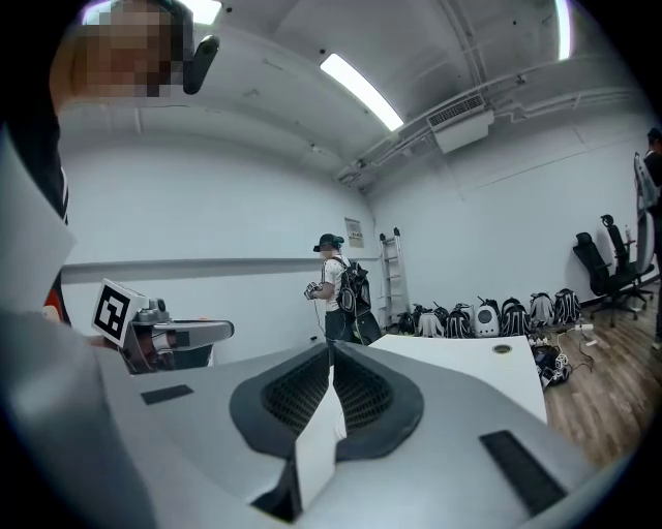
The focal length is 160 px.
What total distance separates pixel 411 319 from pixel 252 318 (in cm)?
216.8

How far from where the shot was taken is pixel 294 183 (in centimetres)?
207.7

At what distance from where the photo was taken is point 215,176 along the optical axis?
4.547 feet

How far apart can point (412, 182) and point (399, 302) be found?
225.7cm

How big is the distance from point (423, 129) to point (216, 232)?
3.081 m

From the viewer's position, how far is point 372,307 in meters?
2.684

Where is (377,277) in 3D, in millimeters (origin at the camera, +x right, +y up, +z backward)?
(871, -278, -2915)

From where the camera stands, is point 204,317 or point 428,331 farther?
point 428,331

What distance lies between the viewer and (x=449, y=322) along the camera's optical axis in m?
1.661

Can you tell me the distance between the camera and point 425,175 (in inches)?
91.84

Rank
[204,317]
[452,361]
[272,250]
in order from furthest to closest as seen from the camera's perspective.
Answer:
[272,250], [204,317], [452,361]

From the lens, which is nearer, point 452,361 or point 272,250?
point 452,361

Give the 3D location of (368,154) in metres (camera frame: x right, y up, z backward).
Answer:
(0.627, 1.831, -2.287)

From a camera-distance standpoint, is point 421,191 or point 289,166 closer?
point 289,166

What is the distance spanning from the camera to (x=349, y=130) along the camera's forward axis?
194.9cm

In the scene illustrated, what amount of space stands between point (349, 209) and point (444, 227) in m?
1.671

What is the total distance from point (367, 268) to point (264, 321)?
1929 mm

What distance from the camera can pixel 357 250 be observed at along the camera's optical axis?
8.796ft

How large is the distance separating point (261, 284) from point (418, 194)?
2.893 meters

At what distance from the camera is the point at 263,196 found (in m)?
1.737

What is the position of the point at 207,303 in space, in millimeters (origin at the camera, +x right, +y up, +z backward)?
(-1217, -397, -1273)

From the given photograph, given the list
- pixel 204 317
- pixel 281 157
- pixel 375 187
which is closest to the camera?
pixel 204 317

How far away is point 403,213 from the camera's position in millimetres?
2703
